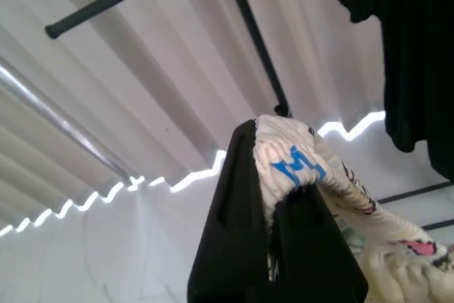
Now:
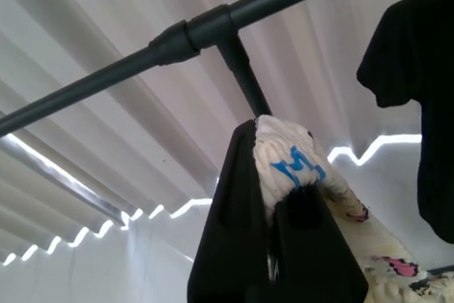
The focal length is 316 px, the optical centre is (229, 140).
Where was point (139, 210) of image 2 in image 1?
[143, 178]
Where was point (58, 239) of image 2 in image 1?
[70, 203]
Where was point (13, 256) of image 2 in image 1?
[27, 220]
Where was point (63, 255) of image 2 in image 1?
[74, 219]
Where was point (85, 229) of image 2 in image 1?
[95, 194]
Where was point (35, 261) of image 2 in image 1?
[47, 227]
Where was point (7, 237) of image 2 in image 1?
[21, 199]
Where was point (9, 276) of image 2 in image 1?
[23, 238]
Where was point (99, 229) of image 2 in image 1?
[107, 194]
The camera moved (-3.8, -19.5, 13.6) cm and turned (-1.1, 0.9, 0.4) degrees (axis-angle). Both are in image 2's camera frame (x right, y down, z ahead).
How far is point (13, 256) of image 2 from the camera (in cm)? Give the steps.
Same point in image 1: (27, 220)
Lens distortion: small
With the camera's turn undone = (27, 220) rotated by (1.1, -0.9, -0.4) degrees = (21, 216)
Parallax in y = 216 - 256 = -40 px
Pixels from centre = 216 - 140 = 76 px
Depth = (focal length · move down - pixels from centre · move ahead) / parallax = (316 · (-19.5) - 76 · 13.6) / (-40) = (-6162 - 1033.6) / (-40) = -7195.6 / (-40) = 179.9 cm
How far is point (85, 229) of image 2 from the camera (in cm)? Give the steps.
Same point in image 1: (95, 194)
Lens distortion: small
With the camera's turn undone = (95, 194) rotated by (1.1, -0.9, -0.4) degrees = (90, 189)
Parallax in y = 189 - 229 = -40 px
Pixels from centre = 189 - 140 = 49 px
Depth = (focal length · move down - pixels from centre · move ahead) / parallax = (316 · (-19.5) - 49 · 13.6) / (-40) = (-6162 - 666.4) / (-40) = -6828.4 / (-40) = 170.7 cm
